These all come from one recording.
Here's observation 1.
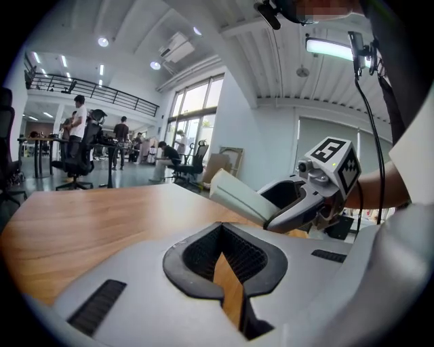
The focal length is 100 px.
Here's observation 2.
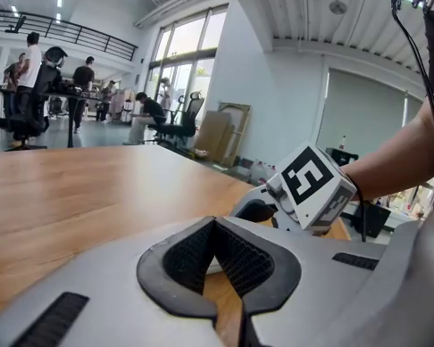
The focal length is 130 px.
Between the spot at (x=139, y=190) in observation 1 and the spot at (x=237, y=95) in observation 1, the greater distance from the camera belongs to the spot at (x=237, y=95) in observation 1.
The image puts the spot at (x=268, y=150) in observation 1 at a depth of 226.7 centimetres.
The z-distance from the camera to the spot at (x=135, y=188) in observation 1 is 55.3 centimetres.
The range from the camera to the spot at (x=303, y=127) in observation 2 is 196.7 centimetres.
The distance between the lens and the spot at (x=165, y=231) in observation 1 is 29.2 centimetres.
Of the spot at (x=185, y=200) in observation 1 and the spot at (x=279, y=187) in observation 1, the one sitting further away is the spot at (x=185, y=200) in observation 1.
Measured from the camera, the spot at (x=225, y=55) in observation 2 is 225.0 centimetres away.
